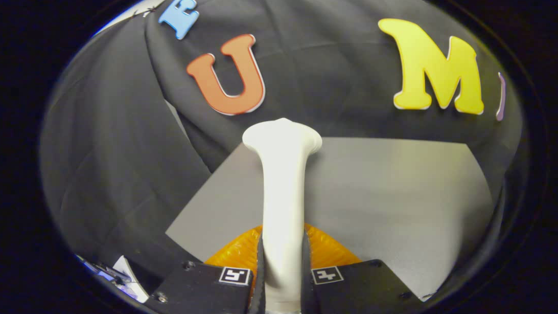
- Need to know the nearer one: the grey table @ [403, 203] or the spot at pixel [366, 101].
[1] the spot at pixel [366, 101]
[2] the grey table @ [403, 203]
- [2]
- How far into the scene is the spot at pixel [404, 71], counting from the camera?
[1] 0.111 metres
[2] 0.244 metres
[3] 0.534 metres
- [2]
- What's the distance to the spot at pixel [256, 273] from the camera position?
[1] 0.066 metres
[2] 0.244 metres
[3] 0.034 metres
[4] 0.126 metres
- [1]
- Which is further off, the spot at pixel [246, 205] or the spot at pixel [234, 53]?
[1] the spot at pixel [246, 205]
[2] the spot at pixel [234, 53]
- [2]
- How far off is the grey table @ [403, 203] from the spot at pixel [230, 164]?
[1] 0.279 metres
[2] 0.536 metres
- [1]
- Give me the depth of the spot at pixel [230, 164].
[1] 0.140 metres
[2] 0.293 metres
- [2]
